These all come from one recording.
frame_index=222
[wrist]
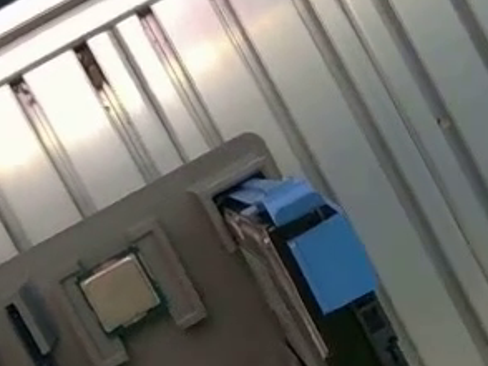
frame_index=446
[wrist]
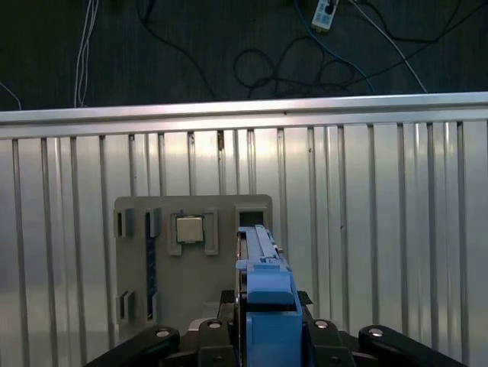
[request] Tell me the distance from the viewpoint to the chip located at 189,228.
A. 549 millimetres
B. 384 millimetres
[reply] B
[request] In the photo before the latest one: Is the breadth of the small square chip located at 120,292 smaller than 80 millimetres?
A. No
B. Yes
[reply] B
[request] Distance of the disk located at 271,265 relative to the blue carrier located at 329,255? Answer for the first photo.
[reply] 30 millimetres
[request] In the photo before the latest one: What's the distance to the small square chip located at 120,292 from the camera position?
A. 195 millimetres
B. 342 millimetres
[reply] B
